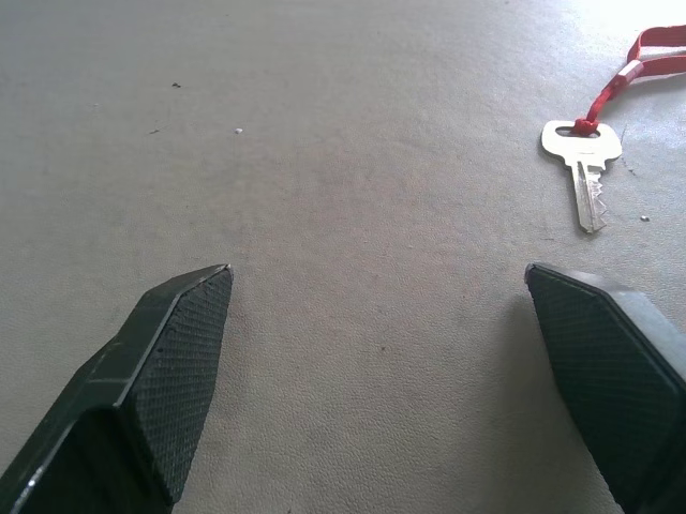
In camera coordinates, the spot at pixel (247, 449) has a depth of 3.4 in.
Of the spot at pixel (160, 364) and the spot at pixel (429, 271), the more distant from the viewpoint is the spot at pixel (429, 271).
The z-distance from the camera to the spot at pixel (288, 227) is 4.8 in.
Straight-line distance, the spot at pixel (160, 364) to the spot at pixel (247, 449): 1.3 in.
